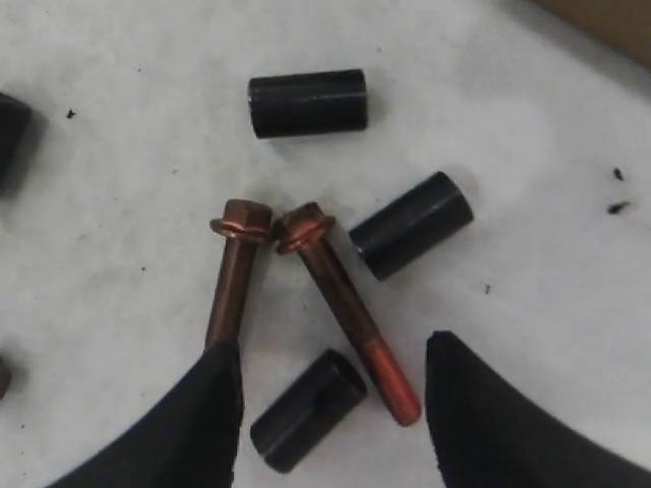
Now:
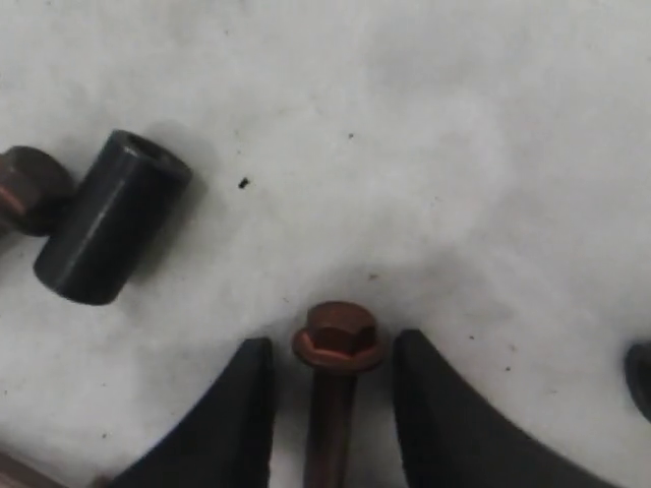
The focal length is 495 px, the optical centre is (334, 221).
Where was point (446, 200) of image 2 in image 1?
[218, 107]
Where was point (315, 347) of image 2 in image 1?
moved
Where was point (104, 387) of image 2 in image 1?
out of view
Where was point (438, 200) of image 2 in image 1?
[213, 107]
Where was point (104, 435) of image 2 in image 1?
out of view
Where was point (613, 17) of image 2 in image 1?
out of view
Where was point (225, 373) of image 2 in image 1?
on the gripper
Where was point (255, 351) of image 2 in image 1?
on the gripper
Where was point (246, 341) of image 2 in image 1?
on the gripper
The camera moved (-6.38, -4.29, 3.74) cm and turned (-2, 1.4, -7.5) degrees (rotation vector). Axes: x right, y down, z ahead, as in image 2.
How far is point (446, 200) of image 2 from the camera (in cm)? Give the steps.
In image 1: (218, 107)
Lens distortion: small
With the camera's turn undone = (218, 107) rotated by (2, -1.4, 7.5) degrees = (221, 73)
Disparity in x = 221 - 446 = -225 px
Pixels from centre = 221 - 334 = -113 px
Depth = (focal length * move right - pixels from centre * move ahead) / disparity = (495 * (-6.38) - (-113) * 3.74) / (-225) = (-3158.1 - (-422.62)) / (-225) = -2735.48 / (-225) = 12.2 cm
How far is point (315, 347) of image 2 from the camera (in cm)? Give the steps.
In image 1: it moved, so can't triangulate
Depth ≈ 11.6 cm
